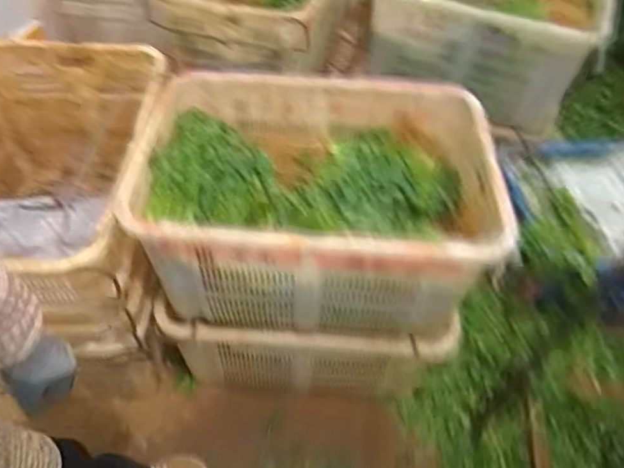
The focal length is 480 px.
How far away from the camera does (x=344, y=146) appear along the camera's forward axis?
3.689 feet

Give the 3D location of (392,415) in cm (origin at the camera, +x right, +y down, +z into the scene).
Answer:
(22.1, 50.0, 132.9)

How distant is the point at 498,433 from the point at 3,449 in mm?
1101

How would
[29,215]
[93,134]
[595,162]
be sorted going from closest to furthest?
[29,215]
[93,134]
[595,162]

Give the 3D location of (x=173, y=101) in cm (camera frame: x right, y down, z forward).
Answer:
(-33.9, -32.4, 116.3)

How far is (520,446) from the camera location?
3.965 ft

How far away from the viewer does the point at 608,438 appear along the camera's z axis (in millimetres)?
1326

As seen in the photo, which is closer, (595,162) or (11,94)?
(11,94)

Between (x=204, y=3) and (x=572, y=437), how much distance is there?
61.30 inches

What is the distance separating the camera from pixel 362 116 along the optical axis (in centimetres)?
116.0

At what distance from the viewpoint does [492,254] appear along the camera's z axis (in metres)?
0.765

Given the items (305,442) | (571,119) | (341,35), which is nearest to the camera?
(305,442)

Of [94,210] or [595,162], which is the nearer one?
[94,210]

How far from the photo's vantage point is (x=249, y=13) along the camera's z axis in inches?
52.90

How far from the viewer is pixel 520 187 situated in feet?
5.080

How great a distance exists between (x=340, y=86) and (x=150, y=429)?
1.020 m

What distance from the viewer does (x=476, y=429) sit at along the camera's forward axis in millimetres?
1262

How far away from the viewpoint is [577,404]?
1.270 meters

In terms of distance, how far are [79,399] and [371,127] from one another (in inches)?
42.08

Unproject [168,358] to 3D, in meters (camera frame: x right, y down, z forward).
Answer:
(-0.431, 0.373, 1.427)

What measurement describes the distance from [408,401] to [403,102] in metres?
0.811

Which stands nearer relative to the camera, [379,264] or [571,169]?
[379,264]

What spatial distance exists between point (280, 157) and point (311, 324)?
1.255 feet
